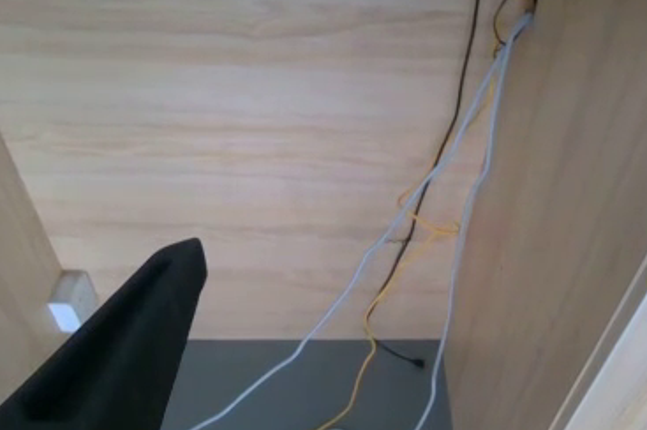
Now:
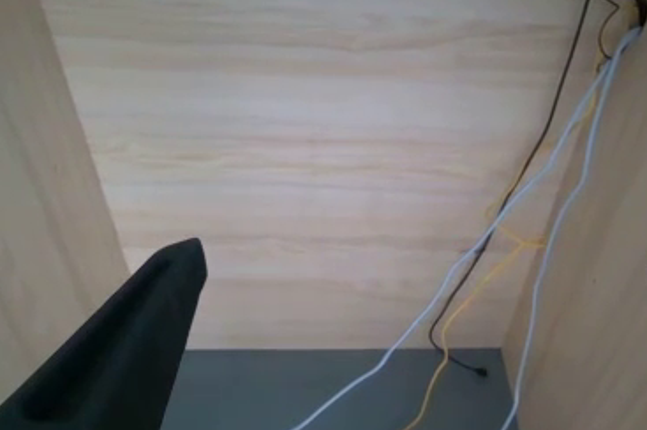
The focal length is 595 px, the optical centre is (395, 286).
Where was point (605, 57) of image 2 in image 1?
[500, 43]
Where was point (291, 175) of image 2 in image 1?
[207, 163]
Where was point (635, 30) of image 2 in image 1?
[528, 16]
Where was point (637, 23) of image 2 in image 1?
[530, 9]
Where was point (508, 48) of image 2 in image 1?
[407, 34]
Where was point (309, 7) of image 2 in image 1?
out of view
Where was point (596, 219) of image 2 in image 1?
[502, 206]
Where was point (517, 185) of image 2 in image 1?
[434, 174]
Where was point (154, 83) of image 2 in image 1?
[58, 71]
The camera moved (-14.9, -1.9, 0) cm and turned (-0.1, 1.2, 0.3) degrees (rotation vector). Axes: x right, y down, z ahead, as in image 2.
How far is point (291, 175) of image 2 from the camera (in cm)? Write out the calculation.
Same point in image 1: (207, 163)
Lens distortion: small
With the camera's turn undone = (207, 163) rotated by (0.1, -1.2, -0.3) degrees = (192, 162)
Parallax in x = 192 - 291 = -99 px
Pixels from centre = 192 - 395 = -203 px
Depth = (focal length × move right - pixels from centre × move ahead) / parallax = (595 × (-14.9) - (-203) × 0) / (-99) = (-8865.5 - 0) / (-99) = -8865.5 / (-99) = 89.6 cm
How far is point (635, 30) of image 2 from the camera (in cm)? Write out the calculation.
Same point in image 1: (528, 16)
Lens distortion: small
With the camera's turn undone = (528, 16) rotated by (0.1, -1.2, -0.3) degrees = (514, 15)
Parallax in x = 514 - 635 = -121 px
Pixels from centre = 514 - 395 = 119 px
Depth = (focal length × move right - pixels from centre × move ahead) / parallax = (595 × (-14.9) - 119 × 0) / (-121) = (-8865.5 - 0) / (-121) = -8865.5 / (-121) = 73.3 cm
